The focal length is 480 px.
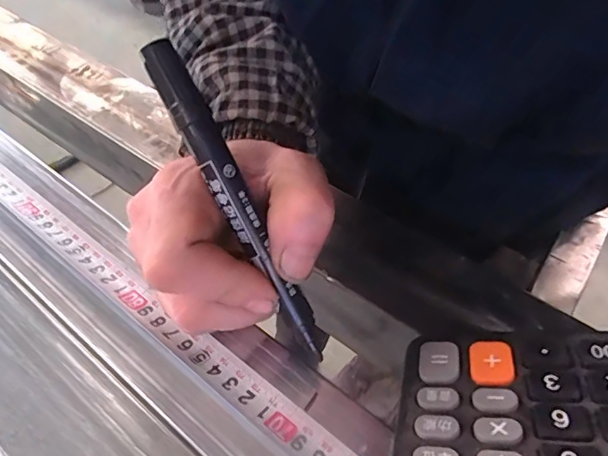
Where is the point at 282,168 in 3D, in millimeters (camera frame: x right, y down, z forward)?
(-9, -25, 202)

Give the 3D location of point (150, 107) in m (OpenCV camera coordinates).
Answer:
(-0.151, -0.118, 0.463)

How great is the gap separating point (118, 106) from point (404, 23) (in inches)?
13.20

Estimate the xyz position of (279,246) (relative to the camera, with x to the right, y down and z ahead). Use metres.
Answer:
(-0.010, 0.007, 0.186)

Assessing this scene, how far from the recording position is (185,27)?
0.301 m

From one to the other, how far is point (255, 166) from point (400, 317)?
168mm

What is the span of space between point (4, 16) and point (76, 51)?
136 millimetres

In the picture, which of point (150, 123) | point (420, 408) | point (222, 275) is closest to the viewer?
point (222, 275)

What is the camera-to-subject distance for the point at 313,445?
7.92 inches

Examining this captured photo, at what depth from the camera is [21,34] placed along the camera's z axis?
1.814 ft

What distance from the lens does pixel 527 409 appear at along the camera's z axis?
7.25 inches

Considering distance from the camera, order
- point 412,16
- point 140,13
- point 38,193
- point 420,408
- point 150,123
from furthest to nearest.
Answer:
point 140,13 > point 150,123 > point 38,193 > point 412,16 > point 420,408

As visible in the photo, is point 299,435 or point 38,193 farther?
point 38,193

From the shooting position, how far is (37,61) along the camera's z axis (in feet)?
1.691

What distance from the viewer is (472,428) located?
182 mm

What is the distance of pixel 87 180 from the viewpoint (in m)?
1.532

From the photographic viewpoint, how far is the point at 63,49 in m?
0.533

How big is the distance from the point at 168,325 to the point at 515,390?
159 millimetres

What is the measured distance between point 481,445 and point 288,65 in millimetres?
213

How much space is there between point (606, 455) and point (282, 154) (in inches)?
6.41

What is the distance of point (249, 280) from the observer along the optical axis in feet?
0.596

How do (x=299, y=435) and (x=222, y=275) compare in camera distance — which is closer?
(x=222, y=275)

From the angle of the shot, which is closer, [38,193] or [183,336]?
[183,336]
